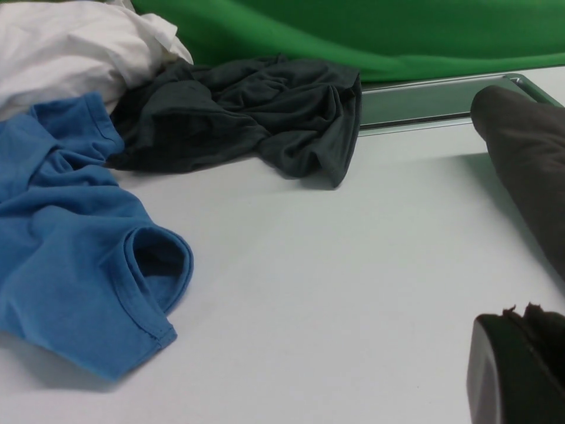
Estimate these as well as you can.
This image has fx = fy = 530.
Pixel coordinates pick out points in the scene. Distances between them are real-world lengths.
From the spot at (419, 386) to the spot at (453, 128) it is 32 cm.
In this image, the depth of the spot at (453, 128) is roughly 52 cm.
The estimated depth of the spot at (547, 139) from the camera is 40 cm.
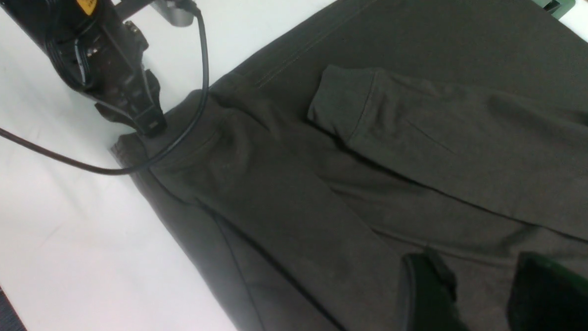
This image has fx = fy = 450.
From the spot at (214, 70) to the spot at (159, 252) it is 21 cm.
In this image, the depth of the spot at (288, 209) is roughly 43 cm.
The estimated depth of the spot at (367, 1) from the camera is 54 cm.
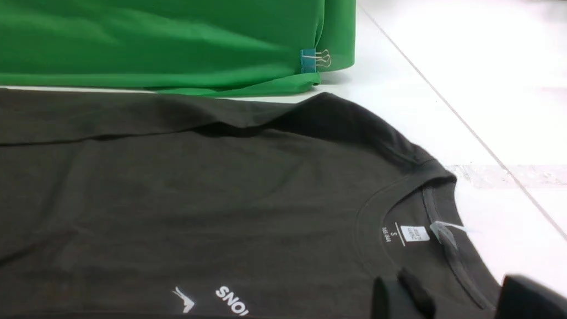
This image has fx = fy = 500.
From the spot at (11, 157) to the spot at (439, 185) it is 41 cm.
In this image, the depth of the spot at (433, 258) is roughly 38 cm.
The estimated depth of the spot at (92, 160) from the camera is 48 cm.
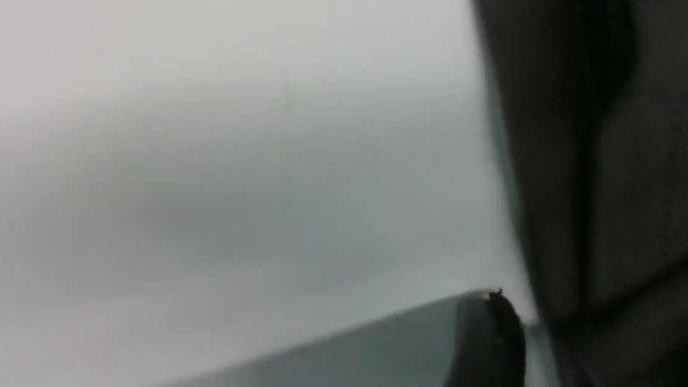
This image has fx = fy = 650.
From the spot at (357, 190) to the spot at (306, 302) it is 2 cm.
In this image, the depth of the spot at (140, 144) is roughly 11 cm.
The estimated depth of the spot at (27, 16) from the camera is 10 cm.
